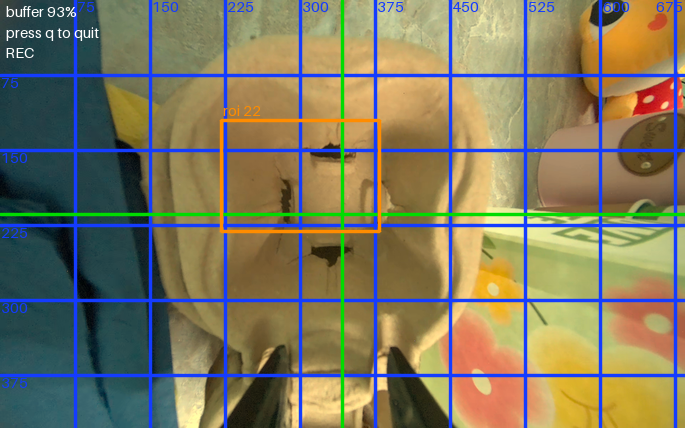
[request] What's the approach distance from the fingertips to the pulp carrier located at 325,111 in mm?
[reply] 25 millimeters.
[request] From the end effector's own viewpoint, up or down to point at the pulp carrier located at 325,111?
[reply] Up.
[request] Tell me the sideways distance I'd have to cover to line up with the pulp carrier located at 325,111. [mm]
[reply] Left 3 millimeters.
